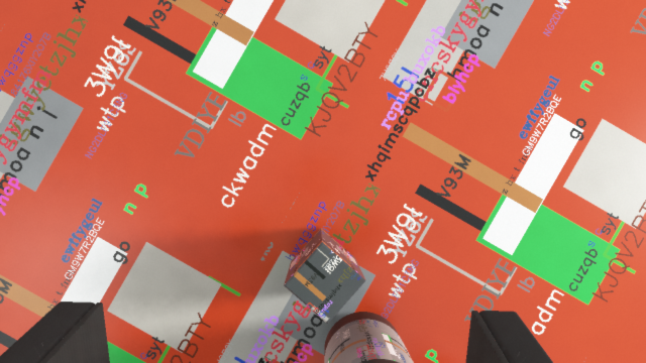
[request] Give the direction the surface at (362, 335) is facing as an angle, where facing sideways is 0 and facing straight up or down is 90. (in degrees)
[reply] 0°
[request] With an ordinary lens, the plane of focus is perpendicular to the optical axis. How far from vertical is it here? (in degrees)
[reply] 89°
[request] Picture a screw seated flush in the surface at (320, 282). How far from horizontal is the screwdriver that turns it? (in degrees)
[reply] 90°
